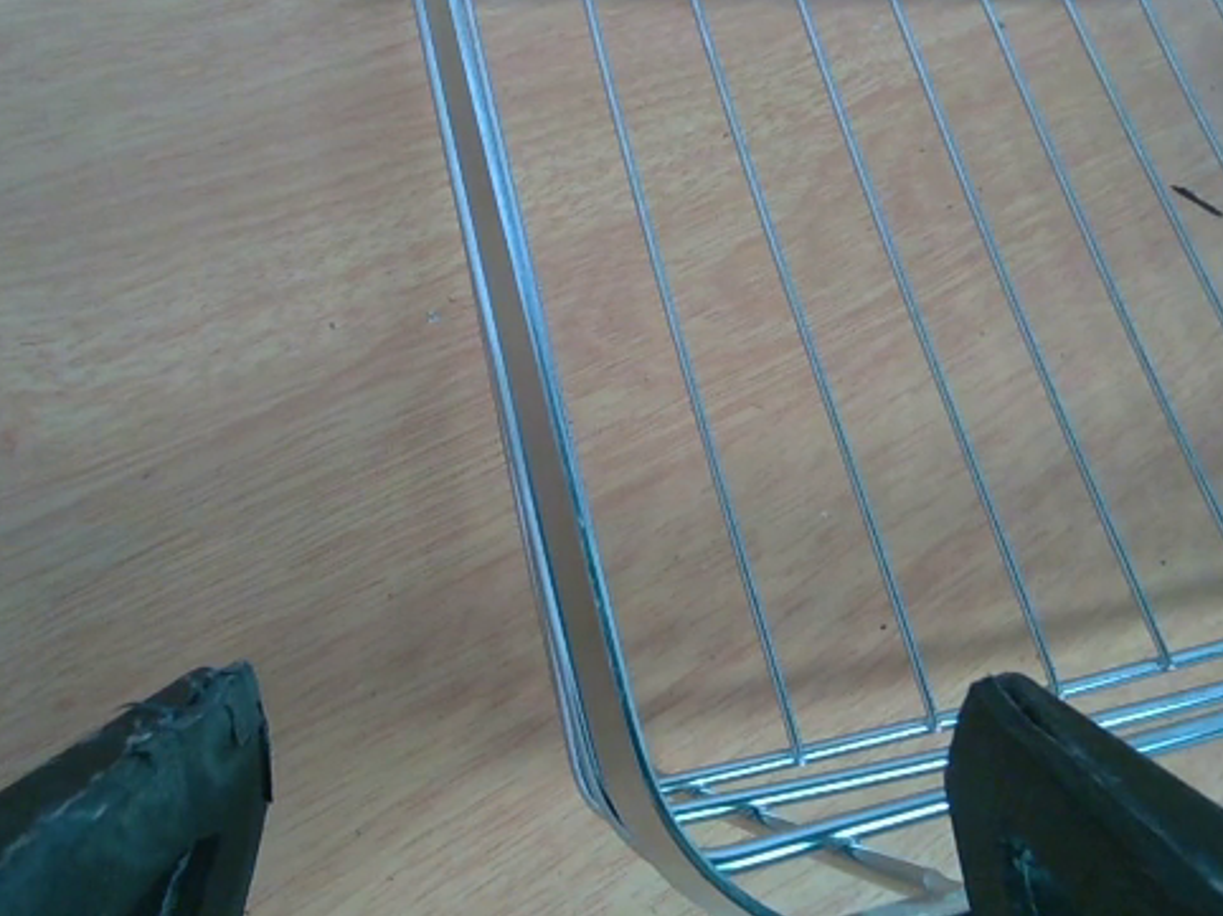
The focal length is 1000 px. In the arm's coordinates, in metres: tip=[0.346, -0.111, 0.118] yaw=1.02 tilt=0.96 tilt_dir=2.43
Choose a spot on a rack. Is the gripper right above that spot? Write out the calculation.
Rack: pixel (940, 140)
Spot straight below the gripper: (480, 812)
Gap right in the image ≈ 0.123 m
Gap up in the image ≈ 0.187 m
Image right, in the arm's axes = (cos(yaw), sin(yaw)) = (cos(1.02), sin(1.02)) = (0.523, 0.852)
Image up, in the arm's axes = (-sin(yaw), cos(yaw)) = (-0.852, 0.523)
Move = gap right × image right + gap up × image up = 0.123 × (0.523, 0.852) + 0.187 × (-0.852, 0.523) = (-0.095, 0.203) m
Goal = tip + move = (0.346, -0.111) + (-0.095, 0.203) = (0.251, 0.092) m
Distance to move = √((-0.095)² + 0.203²) = 0.224 m
Lined up (within 0.02 m)? 0.224 ≥ 0.02, so no
